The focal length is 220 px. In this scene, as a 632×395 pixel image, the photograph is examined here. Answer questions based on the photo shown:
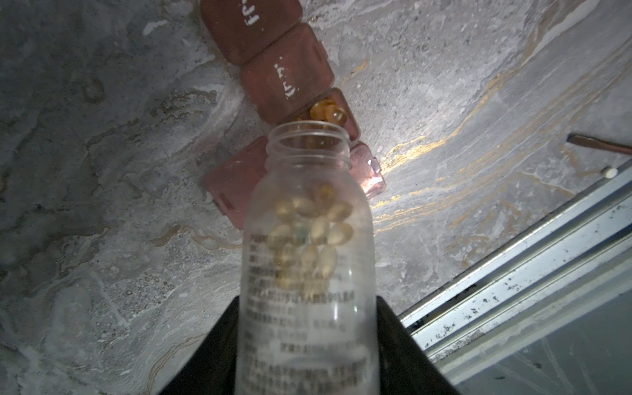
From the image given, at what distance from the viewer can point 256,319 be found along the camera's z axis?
2.67 inches

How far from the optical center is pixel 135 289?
0.170 m

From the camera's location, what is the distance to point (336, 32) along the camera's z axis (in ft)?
0.383

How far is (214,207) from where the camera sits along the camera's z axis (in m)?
0.148

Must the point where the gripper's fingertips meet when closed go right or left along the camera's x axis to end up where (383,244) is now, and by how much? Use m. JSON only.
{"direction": "right", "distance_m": 0.053}

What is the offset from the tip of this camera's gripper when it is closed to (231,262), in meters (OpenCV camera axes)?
(-0.057, 0.002, 0.068)

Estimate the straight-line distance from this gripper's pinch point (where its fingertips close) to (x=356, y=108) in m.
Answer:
0.103

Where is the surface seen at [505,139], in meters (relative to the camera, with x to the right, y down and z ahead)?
(0.118, -0.026, 0.133)

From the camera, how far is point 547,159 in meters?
0.137

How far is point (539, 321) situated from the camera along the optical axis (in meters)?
0.171

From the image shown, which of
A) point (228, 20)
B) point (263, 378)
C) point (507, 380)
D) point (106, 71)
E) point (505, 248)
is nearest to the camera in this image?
point (263, 378)

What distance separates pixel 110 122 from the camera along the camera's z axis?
0.132 m

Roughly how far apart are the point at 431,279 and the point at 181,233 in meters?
0.185

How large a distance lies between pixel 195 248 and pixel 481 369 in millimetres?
251

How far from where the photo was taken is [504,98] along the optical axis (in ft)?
0.415

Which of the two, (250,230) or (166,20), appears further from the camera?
(166,20)

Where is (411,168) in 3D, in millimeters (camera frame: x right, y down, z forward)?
(63, -10, 139)

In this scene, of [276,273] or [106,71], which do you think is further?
[106,71]

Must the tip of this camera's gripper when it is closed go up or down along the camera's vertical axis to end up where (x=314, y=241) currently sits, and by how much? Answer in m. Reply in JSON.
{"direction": "up", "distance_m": 0.035}

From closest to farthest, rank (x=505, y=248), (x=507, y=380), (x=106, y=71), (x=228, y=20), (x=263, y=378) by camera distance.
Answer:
(x=263, y=378) < (x=228, y=20) < (x=106, y=71) < (x=505, y=248) < (x=507, y=380)

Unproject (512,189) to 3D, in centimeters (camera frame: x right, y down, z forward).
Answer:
(13.1, 0.3, 14.3)

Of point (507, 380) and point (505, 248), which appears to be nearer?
point (505, 248)

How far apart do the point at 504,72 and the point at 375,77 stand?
71 millimetres

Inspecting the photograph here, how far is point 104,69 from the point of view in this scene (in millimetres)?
123

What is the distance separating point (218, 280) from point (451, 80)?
198mm

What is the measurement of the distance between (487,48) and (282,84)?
11.2 centimetres

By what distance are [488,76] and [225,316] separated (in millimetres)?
172
